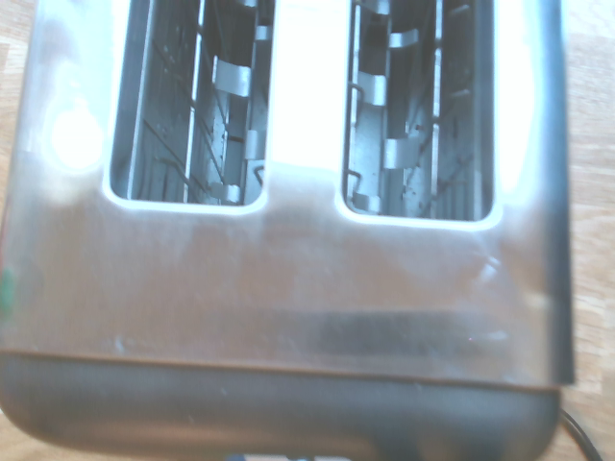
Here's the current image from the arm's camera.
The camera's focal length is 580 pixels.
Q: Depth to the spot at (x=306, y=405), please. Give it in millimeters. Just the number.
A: 132
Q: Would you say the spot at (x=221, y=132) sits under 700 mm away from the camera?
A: Yes
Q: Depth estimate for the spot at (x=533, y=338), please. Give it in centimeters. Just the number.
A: 13.4
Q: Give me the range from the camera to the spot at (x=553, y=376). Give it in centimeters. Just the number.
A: 13.4
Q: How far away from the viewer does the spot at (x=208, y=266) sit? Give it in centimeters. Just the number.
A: 13.5
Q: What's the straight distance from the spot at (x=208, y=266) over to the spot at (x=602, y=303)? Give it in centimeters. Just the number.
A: 24.6
